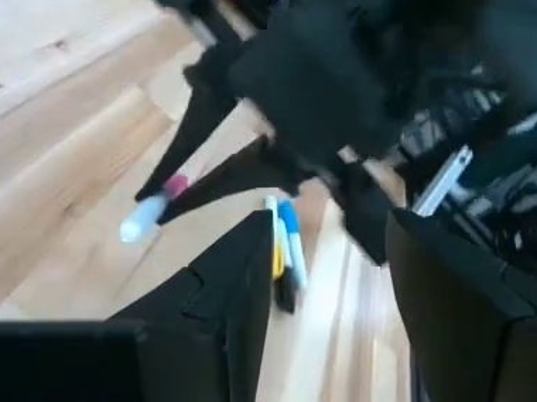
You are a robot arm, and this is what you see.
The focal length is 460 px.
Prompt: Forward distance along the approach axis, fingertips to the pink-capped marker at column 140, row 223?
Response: 0.095 meters

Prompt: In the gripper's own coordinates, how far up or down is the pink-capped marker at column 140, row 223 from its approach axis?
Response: 0.050 meters down

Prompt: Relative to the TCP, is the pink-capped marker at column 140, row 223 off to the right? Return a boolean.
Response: False

